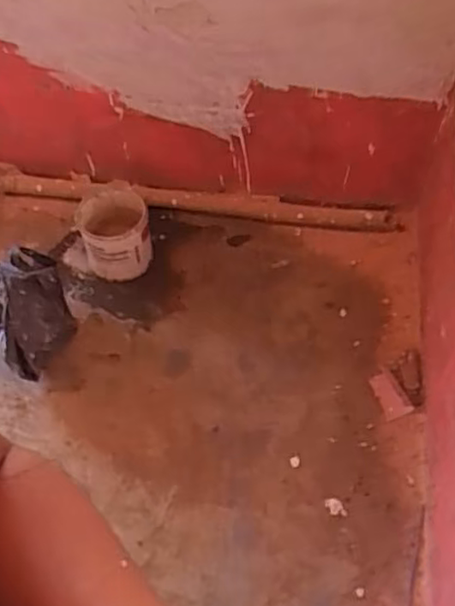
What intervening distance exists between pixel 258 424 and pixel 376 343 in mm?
373

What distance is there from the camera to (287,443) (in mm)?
1518

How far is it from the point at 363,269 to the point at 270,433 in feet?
1.78

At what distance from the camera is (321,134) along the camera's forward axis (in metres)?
1.68

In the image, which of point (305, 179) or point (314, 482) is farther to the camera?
point (305, 179)

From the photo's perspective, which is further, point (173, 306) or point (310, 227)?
point (310, 227)

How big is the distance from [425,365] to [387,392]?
114 millimetres

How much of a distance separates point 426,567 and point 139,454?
2.113 ft

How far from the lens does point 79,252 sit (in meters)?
1.73

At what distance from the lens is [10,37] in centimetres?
151.3

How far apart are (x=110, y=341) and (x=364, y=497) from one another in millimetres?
692

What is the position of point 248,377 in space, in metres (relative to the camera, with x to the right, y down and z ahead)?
(0.050, 0.178, 1.596)

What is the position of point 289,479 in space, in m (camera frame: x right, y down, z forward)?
(0.135, 0.384, 1.472)

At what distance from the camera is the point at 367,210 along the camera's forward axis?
72.11 inches

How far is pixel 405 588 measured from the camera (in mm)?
1343

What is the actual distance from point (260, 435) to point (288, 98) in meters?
0.81

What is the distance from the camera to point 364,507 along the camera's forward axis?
4.708ft

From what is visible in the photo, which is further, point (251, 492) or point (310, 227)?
point (310, 227)

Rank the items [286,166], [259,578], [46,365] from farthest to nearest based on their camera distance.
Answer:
[286,166]
[46,365]
[259,578]

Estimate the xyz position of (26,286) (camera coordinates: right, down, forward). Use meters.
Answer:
(-0.445, -0.039, 1.474)

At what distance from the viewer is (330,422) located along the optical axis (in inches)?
60.75

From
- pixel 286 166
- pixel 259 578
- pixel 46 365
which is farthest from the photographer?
pixel 286 166

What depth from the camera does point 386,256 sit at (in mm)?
1788
